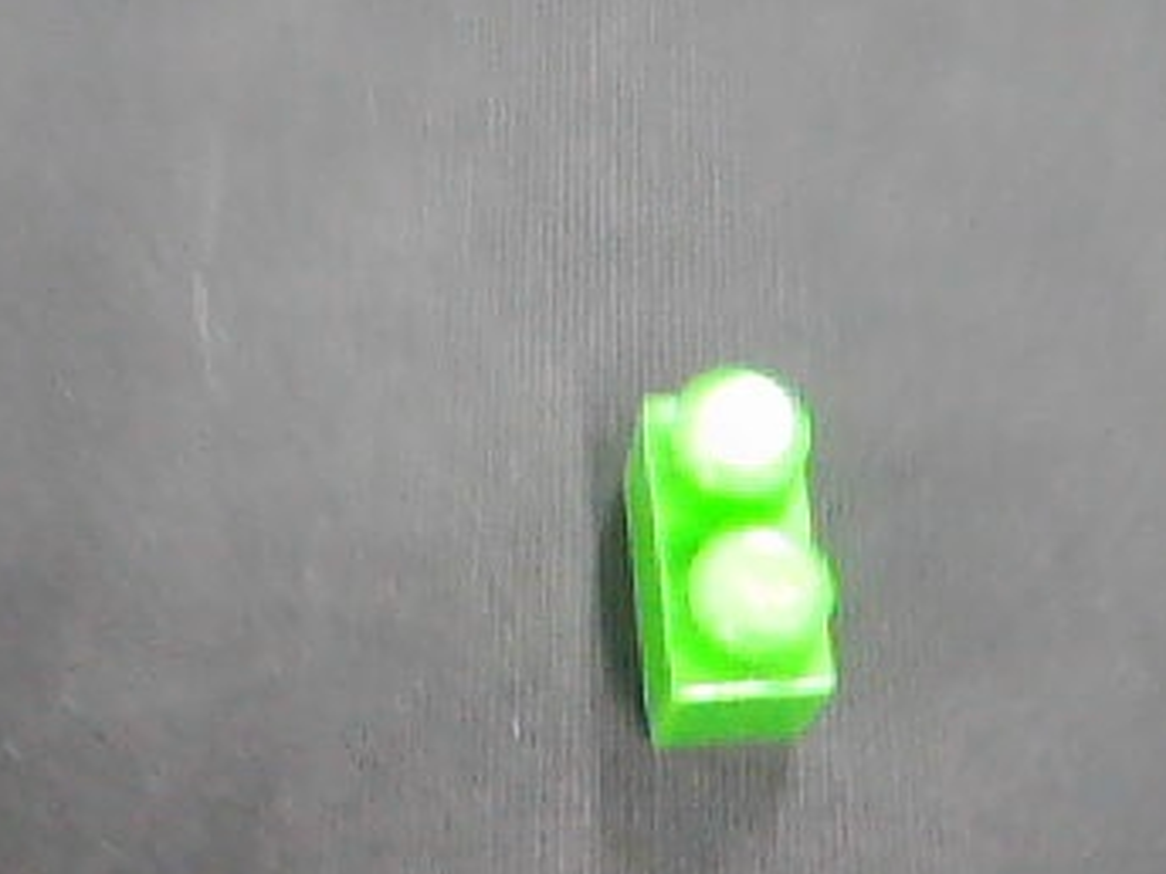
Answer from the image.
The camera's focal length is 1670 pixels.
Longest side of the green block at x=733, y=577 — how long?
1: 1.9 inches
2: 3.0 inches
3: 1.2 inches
2
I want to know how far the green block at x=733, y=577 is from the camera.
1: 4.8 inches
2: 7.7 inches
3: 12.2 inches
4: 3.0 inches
3
